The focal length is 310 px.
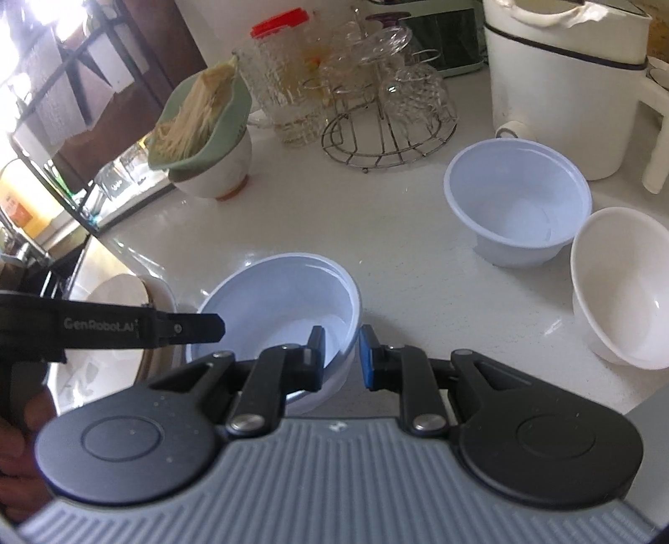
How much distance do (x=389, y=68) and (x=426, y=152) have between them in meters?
0.10

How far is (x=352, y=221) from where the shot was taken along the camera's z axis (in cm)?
29.0

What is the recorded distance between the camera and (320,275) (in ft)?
0.61

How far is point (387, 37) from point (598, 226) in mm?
235

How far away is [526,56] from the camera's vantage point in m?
0.17

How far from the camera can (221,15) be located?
0.37 meters

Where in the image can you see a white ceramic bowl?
(618, 284)

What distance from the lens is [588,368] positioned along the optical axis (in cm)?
15.1

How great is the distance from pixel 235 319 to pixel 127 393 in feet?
0.47

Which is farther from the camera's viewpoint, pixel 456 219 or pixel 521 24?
pixel 456 219

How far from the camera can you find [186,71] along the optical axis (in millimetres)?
381

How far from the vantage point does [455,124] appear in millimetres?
329

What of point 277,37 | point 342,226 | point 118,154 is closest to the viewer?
point 342,226

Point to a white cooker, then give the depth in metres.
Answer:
[560, 83], 0.169 metres

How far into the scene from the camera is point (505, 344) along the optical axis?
7.24 inches

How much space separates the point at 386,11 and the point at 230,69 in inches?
9.12

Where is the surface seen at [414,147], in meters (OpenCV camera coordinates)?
(0.080, -0.119, 0.314)

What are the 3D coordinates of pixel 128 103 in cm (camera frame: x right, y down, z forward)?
(-32.0, -23.4, 34.5)

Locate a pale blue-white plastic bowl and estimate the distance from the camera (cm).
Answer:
(275, 301), 20.7 cm

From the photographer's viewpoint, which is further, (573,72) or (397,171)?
(397,171)
